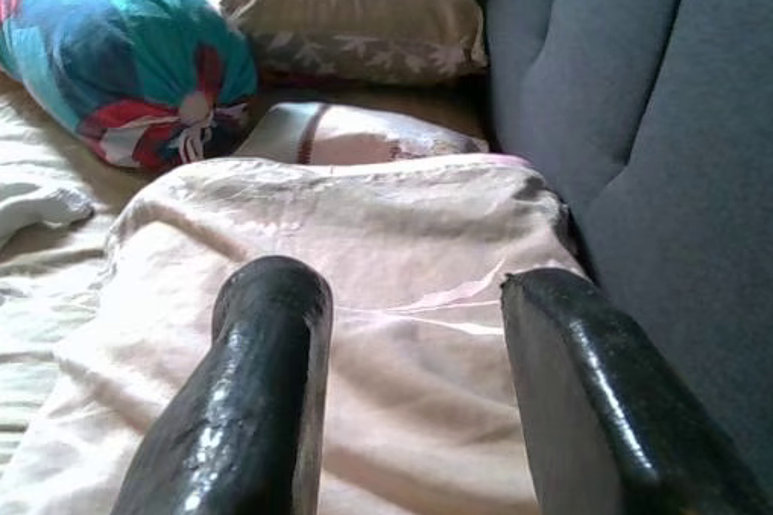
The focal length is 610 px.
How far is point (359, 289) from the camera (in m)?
0.405
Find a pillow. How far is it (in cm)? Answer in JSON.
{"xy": [322, 134], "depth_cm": 70.0}
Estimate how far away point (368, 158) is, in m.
0.693
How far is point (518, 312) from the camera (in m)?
0.097
